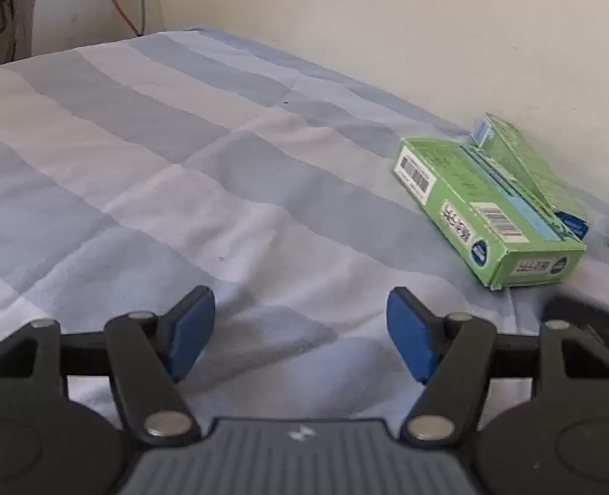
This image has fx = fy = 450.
Q1. Locate a striped bed with one point.
A1. (x=143, y=167)

